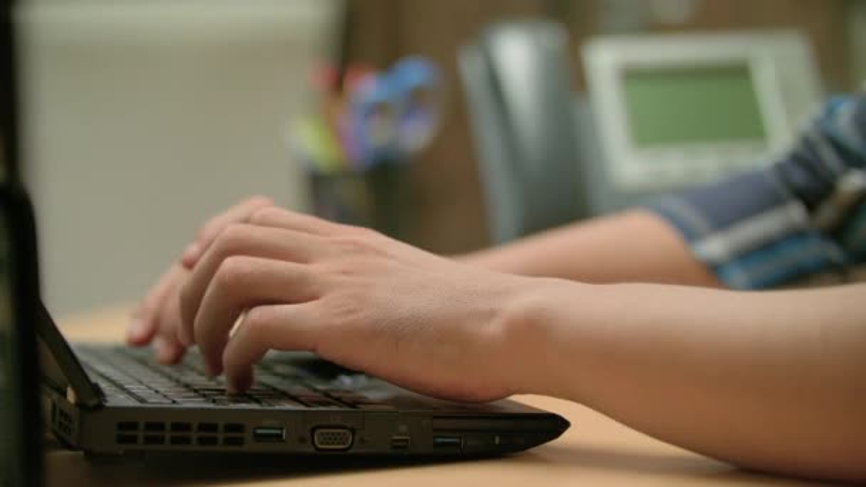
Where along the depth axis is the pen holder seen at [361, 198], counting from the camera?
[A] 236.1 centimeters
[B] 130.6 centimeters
B
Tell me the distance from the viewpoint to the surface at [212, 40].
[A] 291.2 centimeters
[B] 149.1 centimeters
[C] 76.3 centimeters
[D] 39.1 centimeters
B
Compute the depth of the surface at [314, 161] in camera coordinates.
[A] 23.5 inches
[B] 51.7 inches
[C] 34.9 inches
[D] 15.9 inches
B
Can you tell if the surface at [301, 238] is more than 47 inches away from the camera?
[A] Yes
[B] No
B
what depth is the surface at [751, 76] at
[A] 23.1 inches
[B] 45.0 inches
B
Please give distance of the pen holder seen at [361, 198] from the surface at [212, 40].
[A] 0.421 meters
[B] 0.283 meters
B
